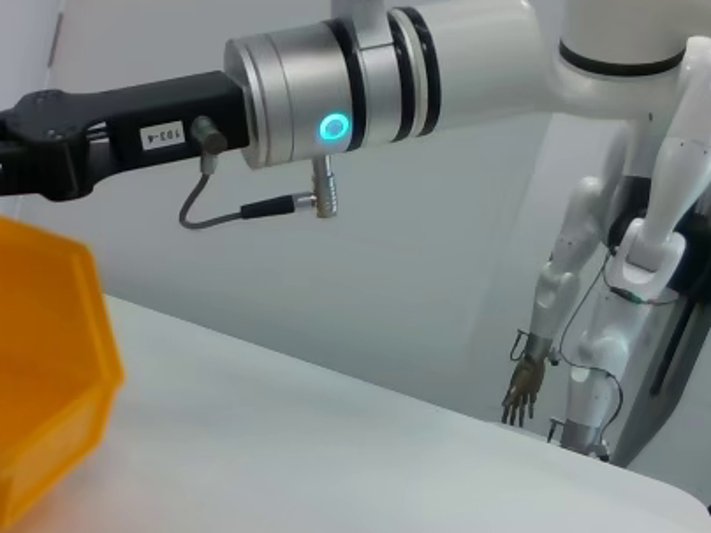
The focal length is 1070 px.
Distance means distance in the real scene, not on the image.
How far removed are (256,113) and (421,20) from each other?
91mm

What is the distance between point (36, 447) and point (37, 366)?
93 millimetres

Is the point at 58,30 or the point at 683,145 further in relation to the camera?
the point at 683,145

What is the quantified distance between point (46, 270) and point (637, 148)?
1801mm

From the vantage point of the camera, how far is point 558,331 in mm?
2533

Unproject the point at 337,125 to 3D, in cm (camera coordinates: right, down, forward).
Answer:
(-0.9, -6.6, 50.6)

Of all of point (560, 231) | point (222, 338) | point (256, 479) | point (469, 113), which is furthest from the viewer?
point (560, 231)

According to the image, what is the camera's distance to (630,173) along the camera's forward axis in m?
2.176

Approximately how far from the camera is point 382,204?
2.929ft

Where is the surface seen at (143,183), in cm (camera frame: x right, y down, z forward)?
(-18.0, -7.0, 90.6)

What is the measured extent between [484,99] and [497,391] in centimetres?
239.4

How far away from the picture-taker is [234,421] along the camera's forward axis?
69.0cm

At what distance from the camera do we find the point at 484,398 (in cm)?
287.3

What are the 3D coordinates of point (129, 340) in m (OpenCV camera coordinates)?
(-0.166, 0.054, 0.779)

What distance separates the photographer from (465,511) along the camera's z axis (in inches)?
26.05

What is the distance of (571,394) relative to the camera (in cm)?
199.1

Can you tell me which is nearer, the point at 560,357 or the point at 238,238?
the point at 238,238

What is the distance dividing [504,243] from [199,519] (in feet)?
1.402

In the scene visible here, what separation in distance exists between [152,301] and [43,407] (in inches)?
15.78

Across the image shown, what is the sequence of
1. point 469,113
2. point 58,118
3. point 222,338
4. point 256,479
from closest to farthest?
point 58,118
point 469,113
point 256,479
point 222,338

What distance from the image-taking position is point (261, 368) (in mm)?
806

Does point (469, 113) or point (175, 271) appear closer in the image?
point (469, 113)

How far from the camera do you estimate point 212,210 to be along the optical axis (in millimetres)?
905
